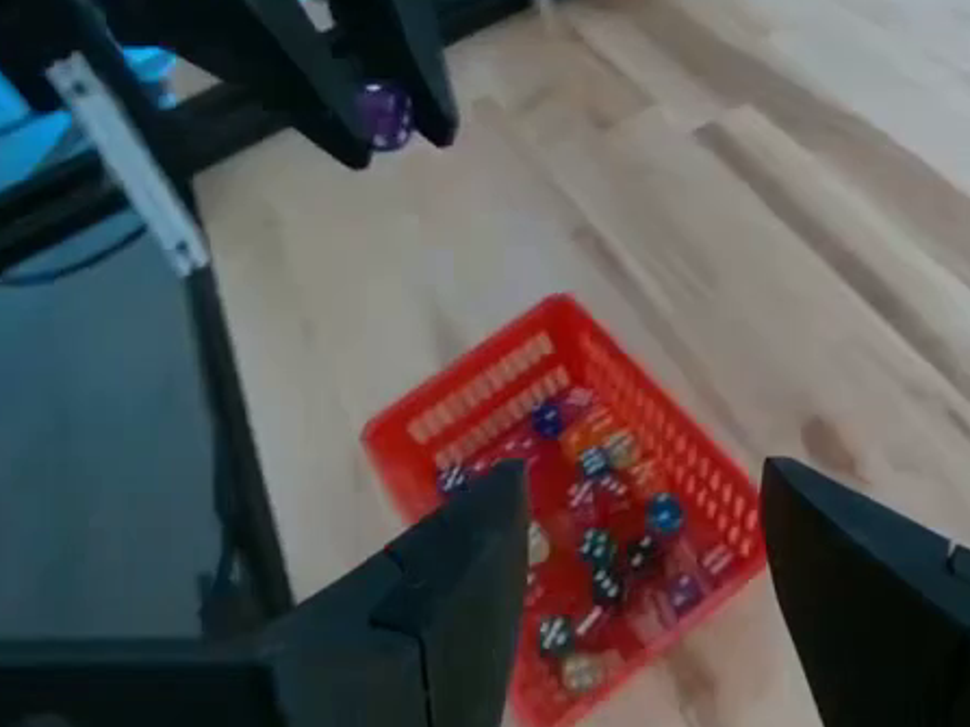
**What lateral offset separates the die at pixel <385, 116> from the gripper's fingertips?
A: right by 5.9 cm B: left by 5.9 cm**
B

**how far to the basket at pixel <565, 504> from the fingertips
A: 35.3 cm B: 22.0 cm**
B

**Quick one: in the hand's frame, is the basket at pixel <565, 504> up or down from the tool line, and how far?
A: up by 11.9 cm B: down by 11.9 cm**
B

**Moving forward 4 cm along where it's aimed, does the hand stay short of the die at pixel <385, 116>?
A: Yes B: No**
A

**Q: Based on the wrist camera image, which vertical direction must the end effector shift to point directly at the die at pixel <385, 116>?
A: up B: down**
A

